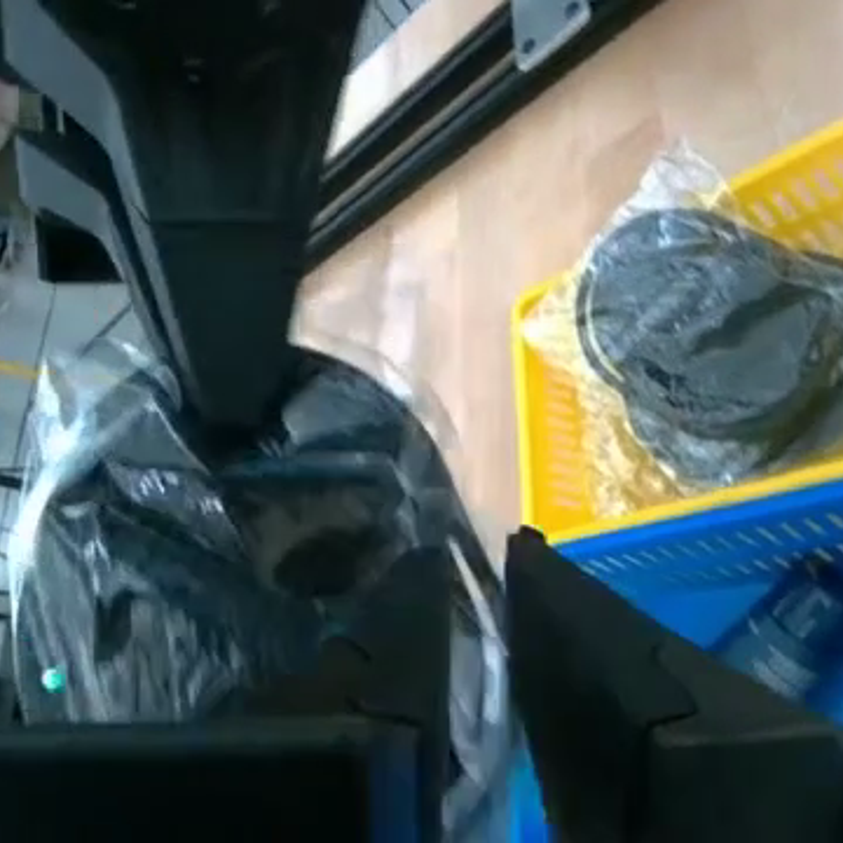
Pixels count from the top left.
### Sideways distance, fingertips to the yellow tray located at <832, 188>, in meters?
right: 0.135 m

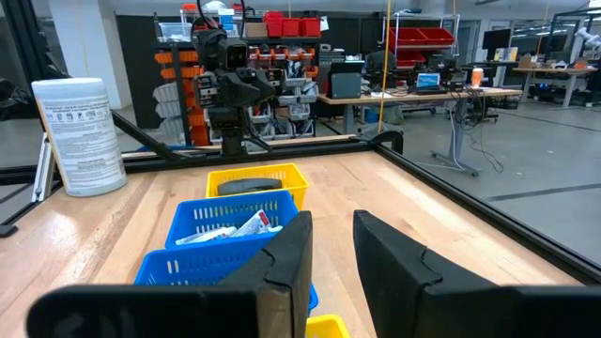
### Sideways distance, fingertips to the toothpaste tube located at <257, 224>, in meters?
left: 0.071 m

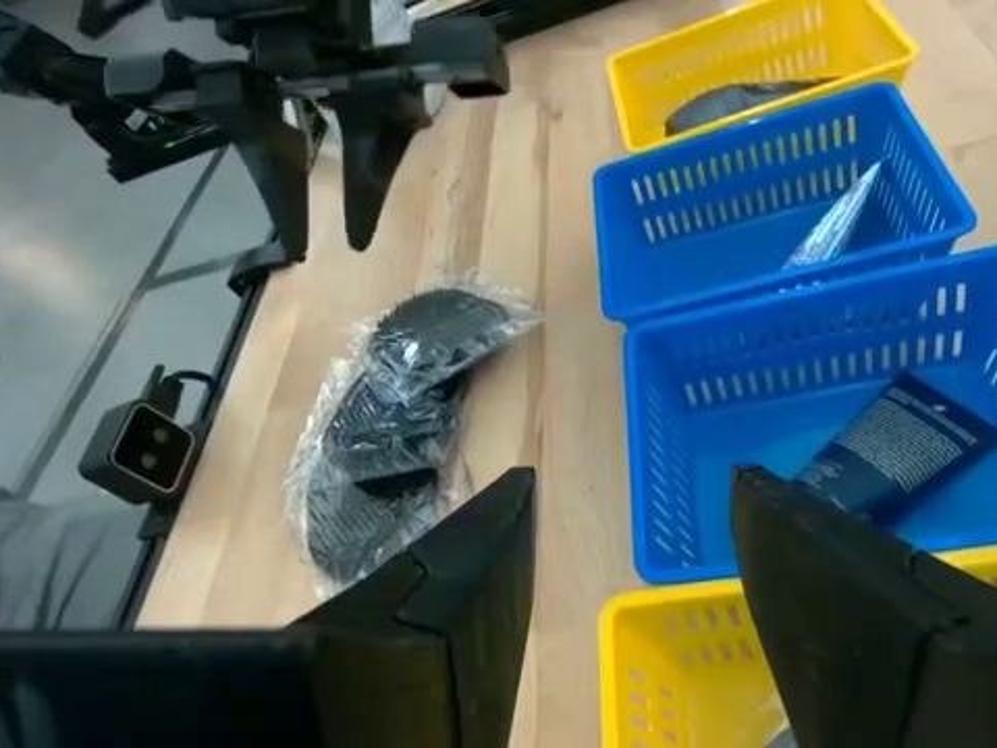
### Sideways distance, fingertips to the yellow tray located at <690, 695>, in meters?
right: 0.033 m

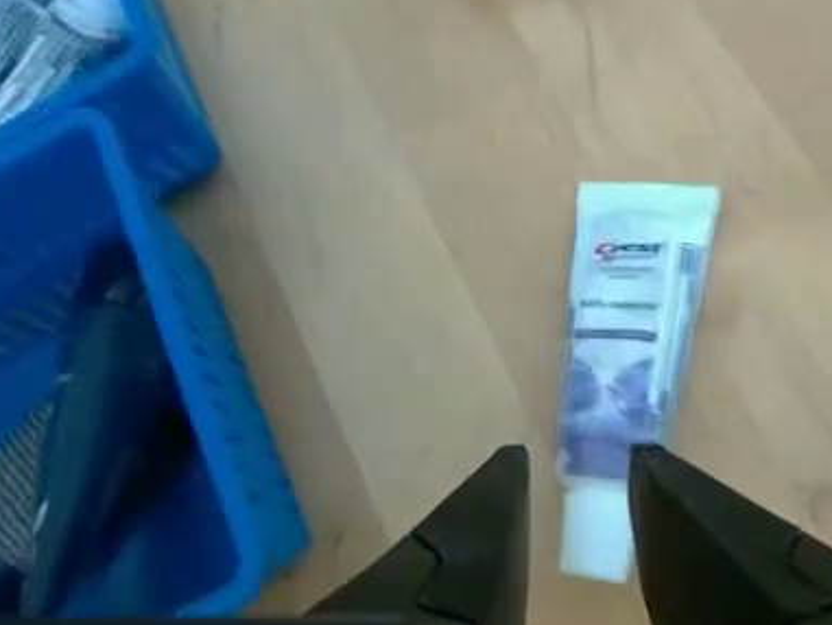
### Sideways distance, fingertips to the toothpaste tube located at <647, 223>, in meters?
right: 0.025 m

